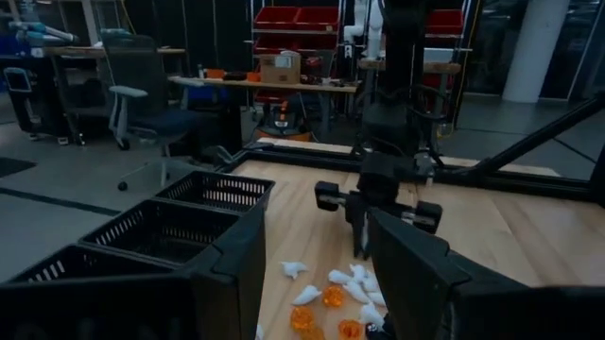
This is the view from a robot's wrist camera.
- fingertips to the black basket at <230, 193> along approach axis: 374 mm
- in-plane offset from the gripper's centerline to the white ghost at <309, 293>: Left 5 mm; down 181 mm
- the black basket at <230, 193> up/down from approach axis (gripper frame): Down 152 mm
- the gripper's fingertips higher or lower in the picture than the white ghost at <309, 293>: Higher
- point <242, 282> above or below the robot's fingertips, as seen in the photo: Below
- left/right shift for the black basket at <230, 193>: Left 136 mm
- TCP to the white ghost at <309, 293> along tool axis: 171 mm
